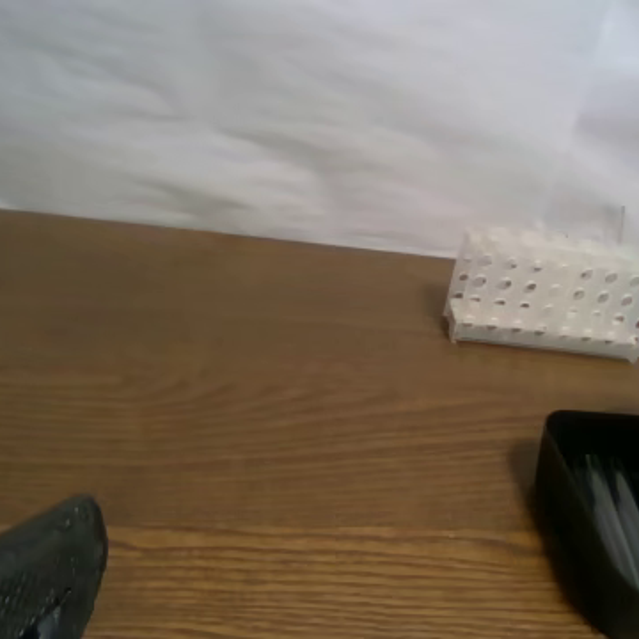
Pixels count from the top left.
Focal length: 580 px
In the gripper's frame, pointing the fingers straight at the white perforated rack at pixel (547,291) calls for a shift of 11.8 centimeters to the right and 12.3 centimeters down.
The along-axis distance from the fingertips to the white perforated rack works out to 38.7 centimeters.
